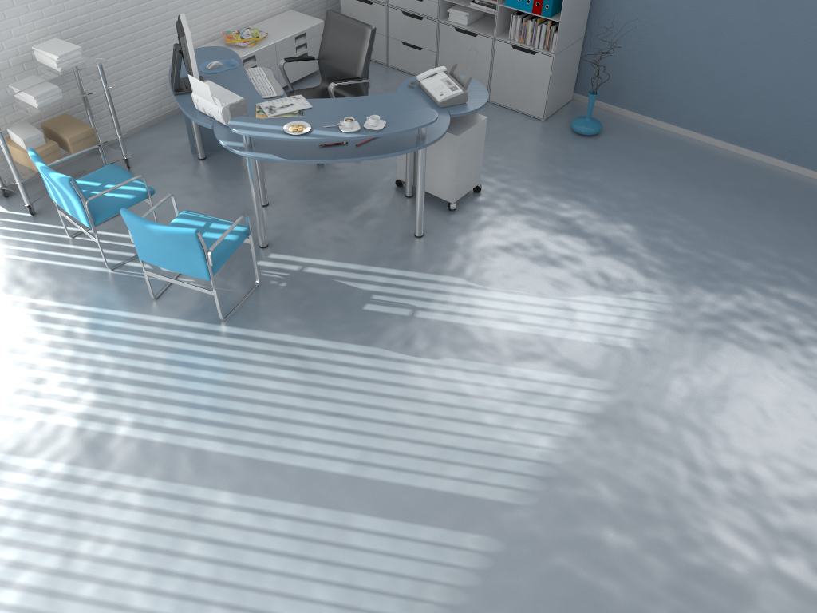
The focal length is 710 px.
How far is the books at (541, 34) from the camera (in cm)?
577.0
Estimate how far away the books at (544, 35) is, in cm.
575.8
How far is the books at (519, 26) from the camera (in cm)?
585.7
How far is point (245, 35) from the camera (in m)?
5.981
